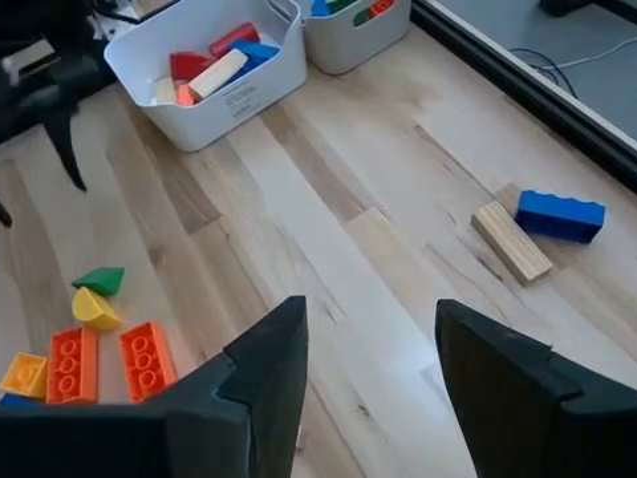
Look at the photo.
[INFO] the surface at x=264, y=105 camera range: 49.7 cm
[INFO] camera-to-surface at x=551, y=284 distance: 34.4 cm
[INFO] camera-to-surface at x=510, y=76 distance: 43.8 cm
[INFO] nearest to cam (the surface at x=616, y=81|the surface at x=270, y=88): The surface at x=270, y=88
